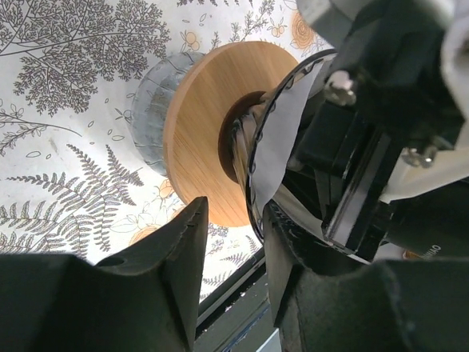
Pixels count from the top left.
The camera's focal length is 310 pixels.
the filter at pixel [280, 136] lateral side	right
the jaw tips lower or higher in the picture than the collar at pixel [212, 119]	lower
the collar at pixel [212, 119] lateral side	left
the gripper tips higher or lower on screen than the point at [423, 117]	lower
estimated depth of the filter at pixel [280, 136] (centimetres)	14
